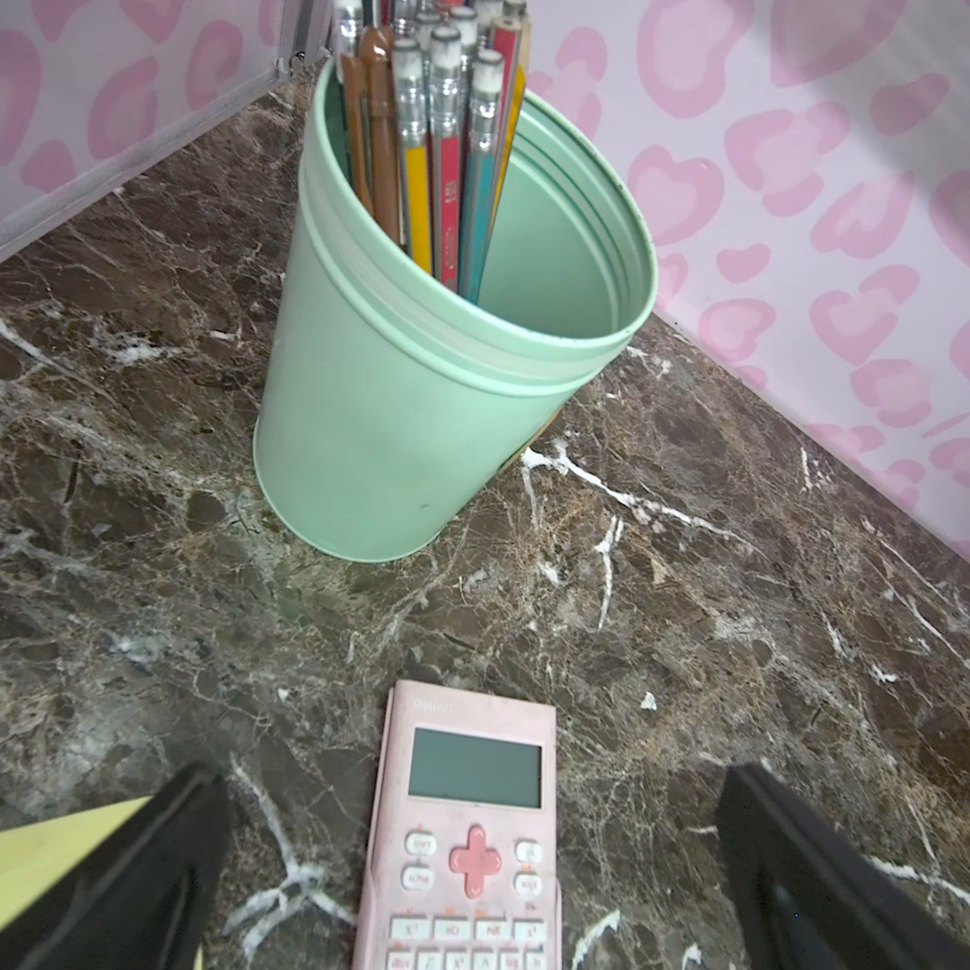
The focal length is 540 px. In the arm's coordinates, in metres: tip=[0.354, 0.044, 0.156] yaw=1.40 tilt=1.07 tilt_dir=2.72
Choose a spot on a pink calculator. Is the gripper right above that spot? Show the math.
Pink calculator: pixel (461, 894)
Going straight down, the gripper lands at: (315, 816)
Error right in the picture ≈ 0.055 m
Error up in the picture ≈ -0.024 m
Picture right, in the arm's axes = (cos(yaw), sin(yaw)) = (cos(1.40), sin(1.40)) = (0.170, 0.985)
Picture up, in the arm's axes = (-sin(yaw), cos(yaw)) = (-0.985, 0.170)
Move = error right × picture right + error up × picture up = 0.055 × (0.170, 0.985) + (-0.024) × (-0.985, 0.170) = (0.033, 0.050) m
Target = tip + move = (0.354, 0.044) + (0.033, 0.050) = (0.387, 0.094) m
Distance to move = √(0.033² + 0.050²) = 0.060 m
Lined up (within 0.02 m)? 0.060 ≥ 0.02, so no
